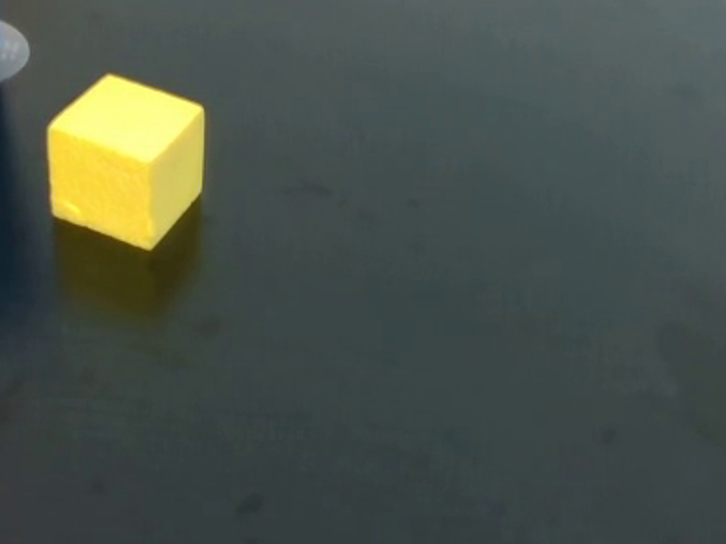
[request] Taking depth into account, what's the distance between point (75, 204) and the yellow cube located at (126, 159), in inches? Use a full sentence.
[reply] The yellow cube located at (126, 159) lies at a distance from point (75, 204) of about 1.4 in.
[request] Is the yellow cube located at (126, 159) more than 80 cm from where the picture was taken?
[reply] No.
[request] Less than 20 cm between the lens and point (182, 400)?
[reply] No.
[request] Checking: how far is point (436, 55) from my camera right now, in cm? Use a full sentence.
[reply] Point (436, 55) lies at roughly 55.1 cm from the camera.
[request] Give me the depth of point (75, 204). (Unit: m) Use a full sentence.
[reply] The depth of point (75, 204) is 0.428 m.
